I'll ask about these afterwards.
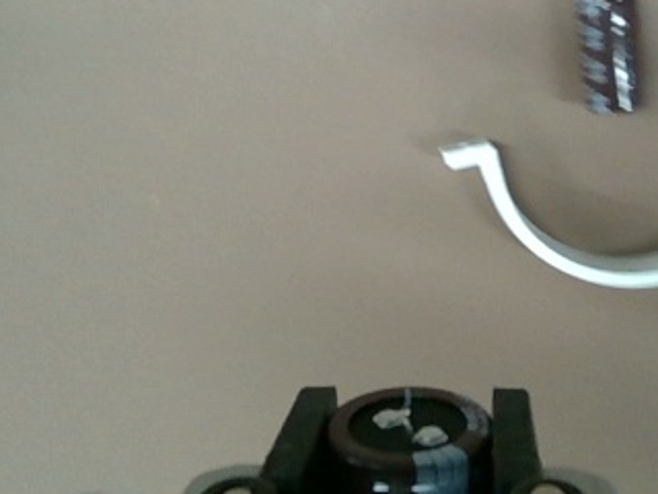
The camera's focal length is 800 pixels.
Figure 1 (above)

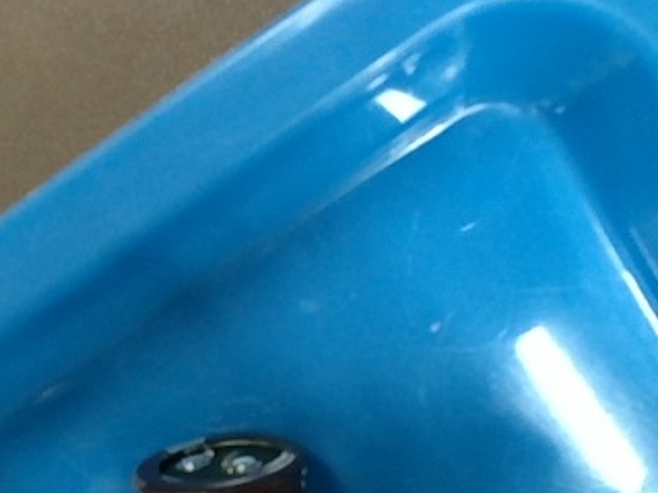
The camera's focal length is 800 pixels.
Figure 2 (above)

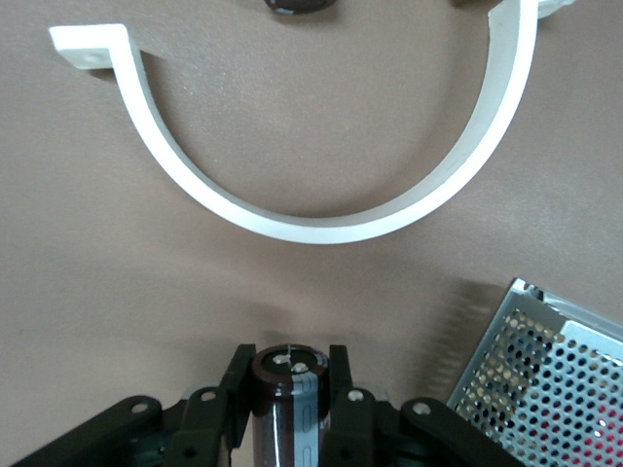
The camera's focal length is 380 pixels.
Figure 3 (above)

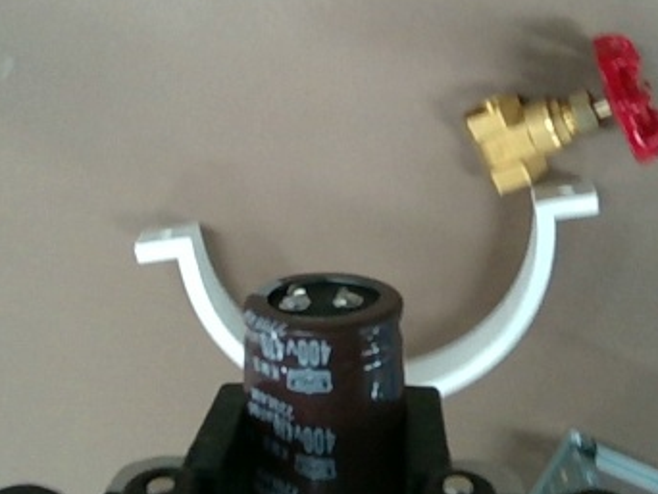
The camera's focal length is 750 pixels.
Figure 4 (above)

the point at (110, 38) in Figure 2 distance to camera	14.7 cm
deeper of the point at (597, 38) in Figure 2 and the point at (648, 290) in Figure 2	The point at (648, 290) in Figure 2
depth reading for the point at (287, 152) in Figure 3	16.9 cm
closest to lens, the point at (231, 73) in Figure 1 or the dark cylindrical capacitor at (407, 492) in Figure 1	The dark cylindrical capacitor at (407, 492) in Figure 1
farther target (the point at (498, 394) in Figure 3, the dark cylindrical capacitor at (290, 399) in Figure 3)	The point at (498, 394) in Figure 3
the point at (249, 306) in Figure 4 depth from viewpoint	14.2 cm
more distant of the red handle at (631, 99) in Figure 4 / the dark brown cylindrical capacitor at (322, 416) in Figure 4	The red handle
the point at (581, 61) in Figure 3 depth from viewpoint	17.2 cm
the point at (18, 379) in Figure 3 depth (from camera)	17.7 cm
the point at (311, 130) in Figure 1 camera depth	43.6 cm
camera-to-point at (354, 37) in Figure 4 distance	30.6 cm
